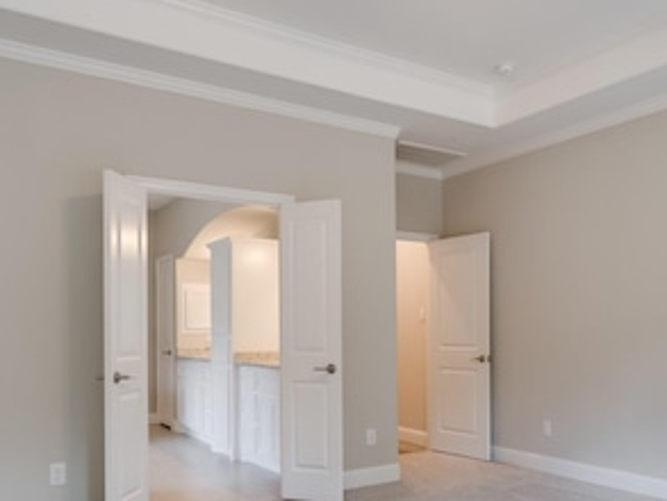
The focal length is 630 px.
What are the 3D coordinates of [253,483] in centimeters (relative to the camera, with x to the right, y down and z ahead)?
(-63, 194, 533)

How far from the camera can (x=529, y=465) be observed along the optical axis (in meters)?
5.25

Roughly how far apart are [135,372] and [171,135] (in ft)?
5.29

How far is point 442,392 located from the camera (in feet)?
20.5

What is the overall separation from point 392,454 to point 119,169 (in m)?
2.86

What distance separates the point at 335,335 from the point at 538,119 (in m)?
2.33

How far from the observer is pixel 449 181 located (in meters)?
6.63

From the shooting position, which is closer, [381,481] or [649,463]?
[649,463]

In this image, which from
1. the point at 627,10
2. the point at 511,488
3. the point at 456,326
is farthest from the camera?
the point at 456,326

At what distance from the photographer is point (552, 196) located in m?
5.30

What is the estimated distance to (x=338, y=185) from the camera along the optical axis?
5.28m

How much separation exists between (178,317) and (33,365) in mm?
4690

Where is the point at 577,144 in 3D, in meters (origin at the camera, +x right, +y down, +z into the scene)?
(2.03, -0.89, 5.08)

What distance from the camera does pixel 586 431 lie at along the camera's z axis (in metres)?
4.72

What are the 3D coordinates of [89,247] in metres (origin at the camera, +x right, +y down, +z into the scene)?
(-1.45, 0.02, 4.49)

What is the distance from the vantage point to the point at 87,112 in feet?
15.1

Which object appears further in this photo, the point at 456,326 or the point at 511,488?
the point at 456,326

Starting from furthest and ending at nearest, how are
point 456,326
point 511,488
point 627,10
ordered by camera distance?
1. point 456,326
2. point 511,488
3. point 627,10

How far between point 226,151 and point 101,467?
2278 millimetres

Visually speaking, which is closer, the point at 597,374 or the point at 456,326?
the point at 597,374

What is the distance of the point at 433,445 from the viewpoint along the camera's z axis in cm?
625

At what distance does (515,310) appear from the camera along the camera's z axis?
18.4ft

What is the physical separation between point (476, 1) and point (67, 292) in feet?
10.0
